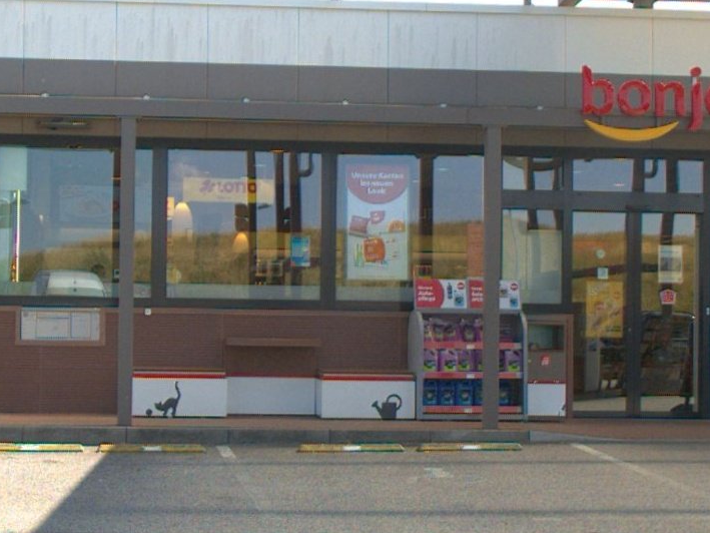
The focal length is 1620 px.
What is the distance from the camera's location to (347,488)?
12517 millimetres

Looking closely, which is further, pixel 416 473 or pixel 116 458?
pixel 116 458

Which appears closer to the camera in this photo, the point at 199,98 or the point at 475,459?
the point at 475,459

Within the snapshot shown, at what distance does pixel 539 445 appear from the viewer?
15.8m

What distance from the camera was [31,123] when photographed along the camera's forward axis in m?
17.2

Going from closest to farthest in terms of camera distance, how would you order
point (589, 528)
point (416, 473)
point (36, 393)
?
point (589, 528) < point (416, 473) < point (36, 393)

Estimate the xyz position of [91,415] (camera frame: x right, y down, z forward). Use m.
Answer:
(-2.78, 1.49, 16.87)

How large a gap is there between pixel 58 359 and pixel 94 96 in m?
2.74

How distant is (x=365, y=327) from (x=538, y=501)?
6062 mm

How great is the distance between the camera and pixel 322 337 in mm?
17635

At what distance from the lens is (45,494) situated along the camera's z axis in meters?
11.7

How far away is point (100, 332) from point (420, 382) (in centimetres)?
347

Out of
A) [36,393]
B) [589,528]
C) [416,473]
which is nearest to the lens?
[589,528]

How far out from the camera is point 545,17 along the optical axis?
18277 mm

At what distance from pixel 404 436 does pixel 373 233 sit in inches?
113

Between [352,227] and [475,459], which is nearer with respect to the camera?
[475,459]

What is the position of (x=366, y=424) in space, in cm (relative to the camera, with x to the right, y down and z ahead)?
(10, 151, 1628)

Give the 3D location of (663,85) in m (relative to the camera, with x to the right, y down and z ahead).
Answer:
(3.10, -1.75, 16.70)

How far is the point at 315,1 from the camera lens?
1780 centimetres

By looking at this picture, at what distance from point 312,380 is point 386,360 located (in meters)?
0.84

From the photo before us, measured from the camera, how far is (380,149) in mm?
17917

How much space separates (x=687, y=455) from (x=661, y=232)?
26.1ft

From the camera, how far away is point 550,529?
35.3ft
